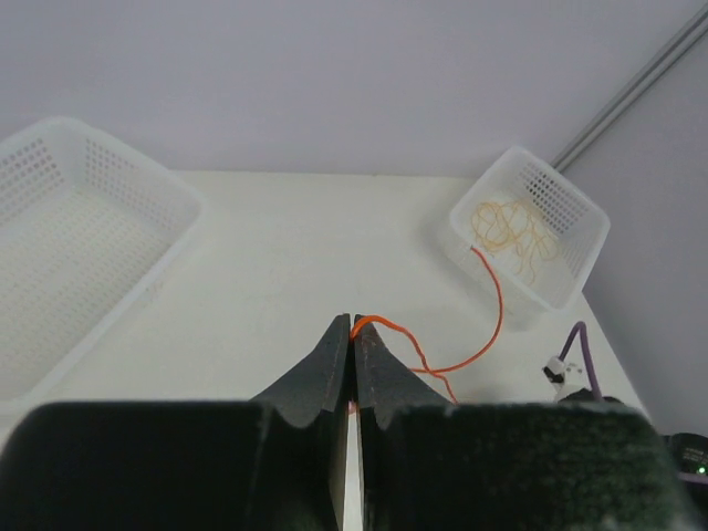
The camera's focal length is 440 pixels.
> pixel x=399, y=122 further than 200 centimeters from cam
No
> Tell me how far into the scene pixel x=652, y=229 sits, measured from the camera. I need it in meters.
Roughly 0.846 meters
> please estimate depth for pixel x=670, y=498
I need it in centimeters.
Roughly 2.8 centimeters
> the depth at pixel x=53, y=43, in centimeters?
Roughly 54.1 centimeters
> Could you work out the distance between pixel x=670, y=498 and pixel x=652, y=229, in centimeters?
Roughly 102.3 centimeters
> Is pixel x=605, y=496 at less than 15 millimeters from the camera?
No
